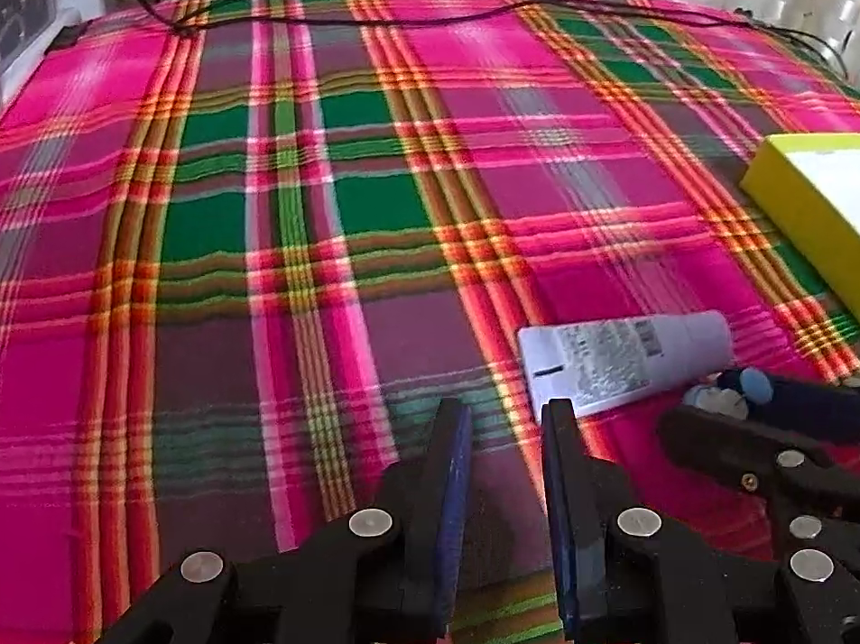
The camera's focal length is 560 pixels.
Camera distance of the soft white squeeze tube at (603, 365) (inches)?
7.0 inches
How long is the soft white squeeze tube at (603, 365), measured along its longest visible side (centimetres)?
7.1 centimetres
